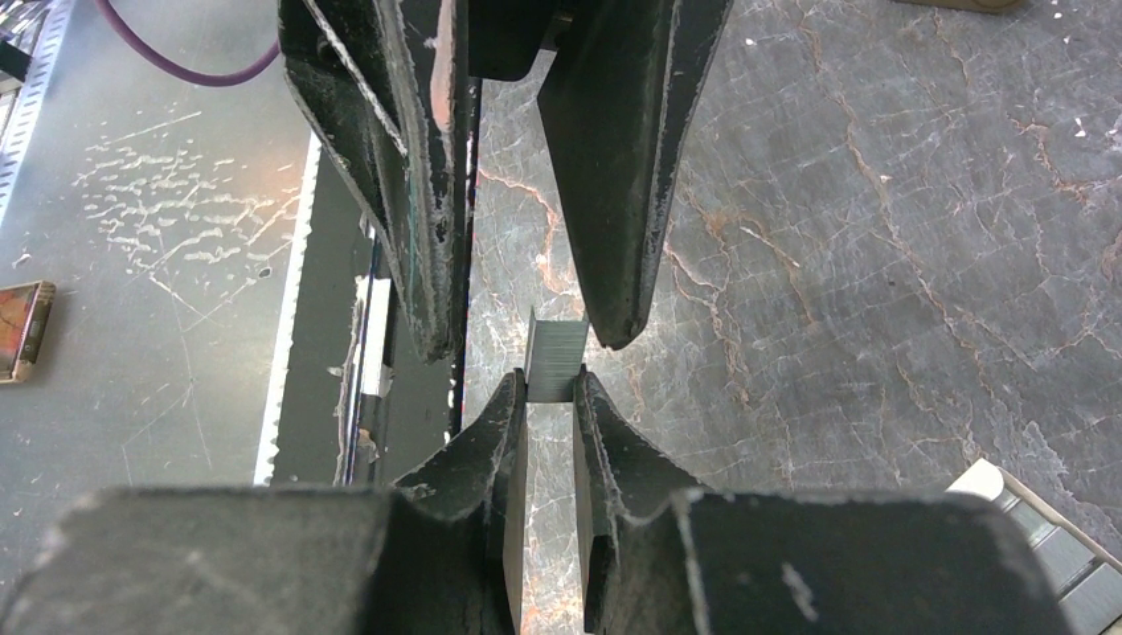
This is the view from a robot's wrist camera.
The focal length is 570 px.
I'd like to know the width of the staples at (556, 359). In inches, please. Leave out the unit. 0.5
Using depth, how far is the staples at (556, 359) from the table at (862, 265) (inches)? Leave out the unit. 7.3
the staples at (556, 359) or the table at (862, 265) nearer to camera staples
